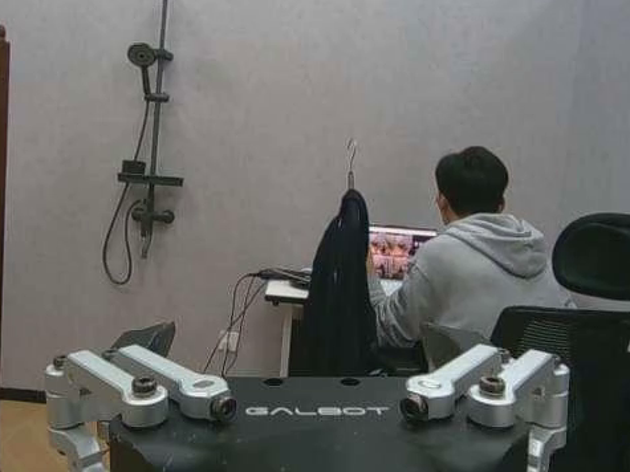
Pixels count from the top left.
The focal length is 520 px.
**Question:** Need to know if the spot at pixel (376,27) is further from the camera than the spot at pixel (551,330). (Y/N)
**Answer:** Y

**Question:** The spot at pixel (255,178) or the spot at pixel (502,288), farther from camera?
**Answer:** The spot at pixel (255,178) sits farther back.

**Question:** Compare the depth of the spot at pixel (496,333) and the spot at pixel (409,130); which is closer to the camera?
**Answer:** Closer: the spot at pixel (496,333)

